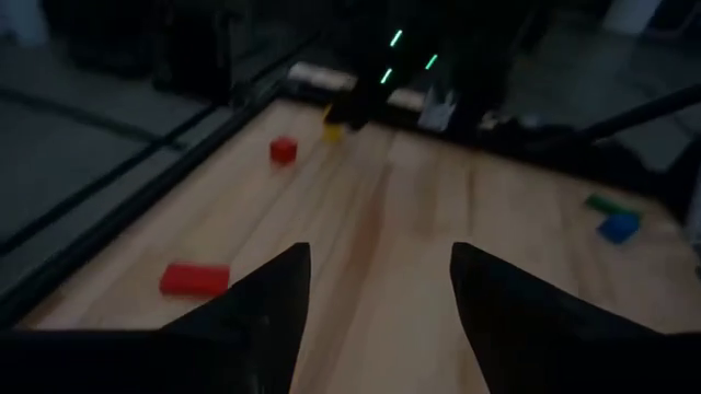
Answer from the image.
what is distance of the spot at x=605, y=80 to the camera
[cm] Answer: 364.1 centimetres
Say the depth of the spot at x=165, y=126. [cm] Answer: 203.1 centimetres
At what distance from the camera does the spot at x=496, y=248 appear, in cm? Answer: 46.2 centimetres
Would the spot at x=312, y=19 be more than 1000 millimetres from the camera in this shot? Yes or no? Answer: yes
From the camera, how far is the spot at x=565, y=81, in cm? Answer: 345.4 centimetres
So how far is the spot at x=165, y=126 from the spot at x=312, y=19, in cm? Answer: 222.1 centimetres
